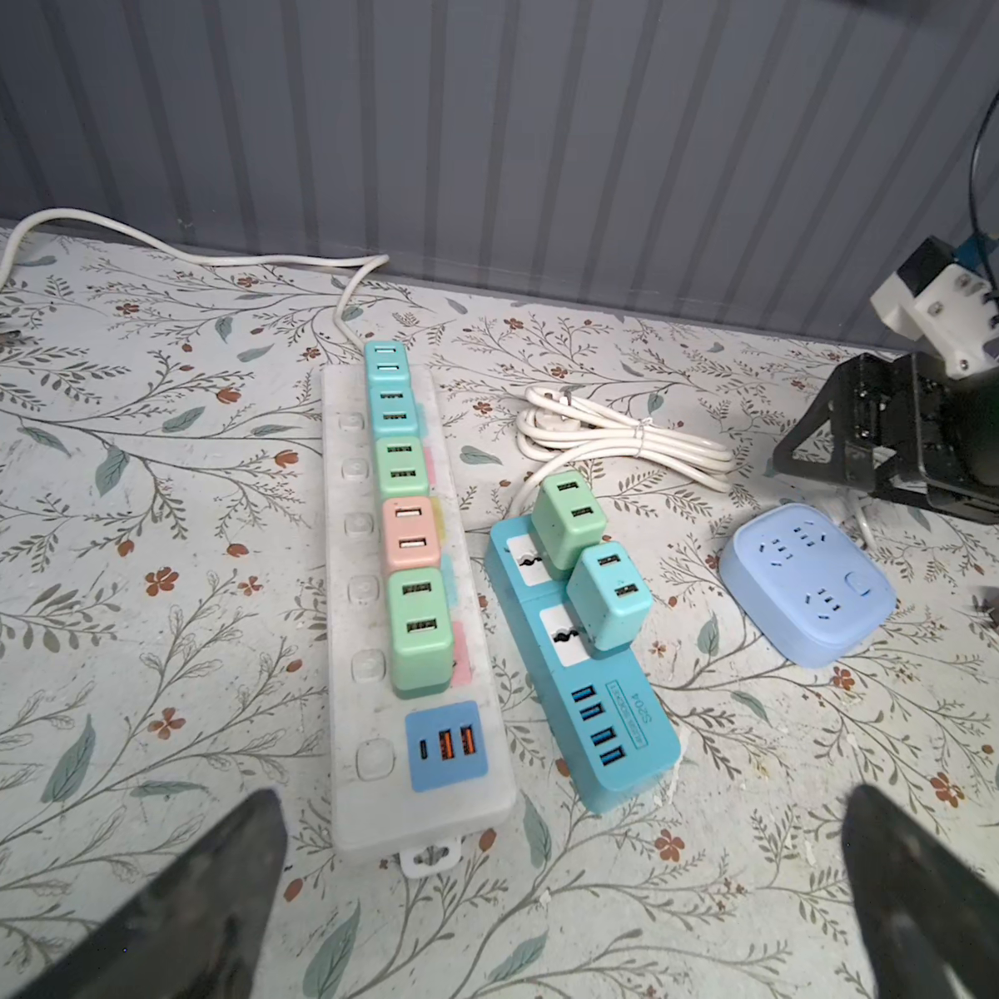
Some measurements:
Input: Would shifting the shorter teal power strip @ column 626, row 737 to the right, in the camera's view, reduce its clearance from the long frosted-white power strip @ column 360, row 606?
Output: No.
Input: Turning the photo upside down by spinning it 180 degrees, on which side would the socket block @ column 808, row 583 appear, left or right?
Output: Left.
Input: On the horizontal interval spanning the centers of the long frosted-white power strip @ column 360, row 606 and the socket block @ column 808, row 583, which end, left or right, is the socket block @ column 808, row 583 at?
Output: Right.
